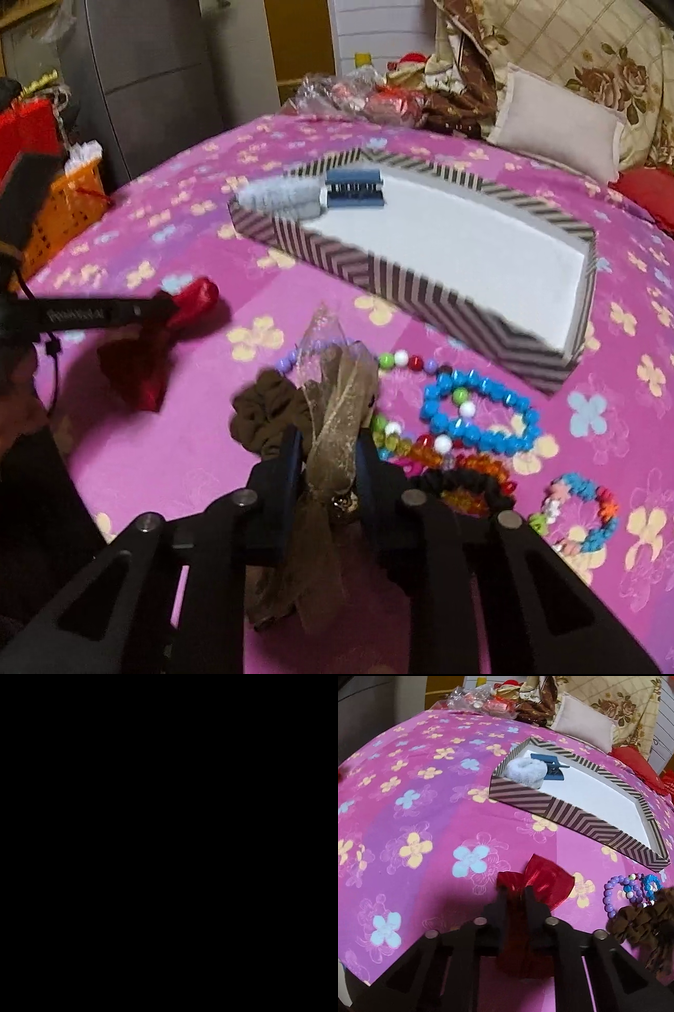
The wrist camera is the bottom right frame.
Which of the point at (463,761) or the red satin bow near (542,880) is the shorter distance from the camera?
the red satin bow near (542,880)

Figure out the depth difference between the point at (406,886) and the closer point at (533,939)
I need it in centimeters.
6.0 centimetres

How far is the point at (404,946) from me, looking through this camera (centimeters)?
9.4 centimetres

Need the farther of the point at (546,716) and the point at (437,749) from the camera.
the point at (546,716)

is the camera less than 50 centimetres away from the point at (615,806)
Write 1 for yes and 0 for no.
1

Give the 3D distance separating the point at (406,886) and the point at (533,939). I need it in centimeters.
12.3 centimetres

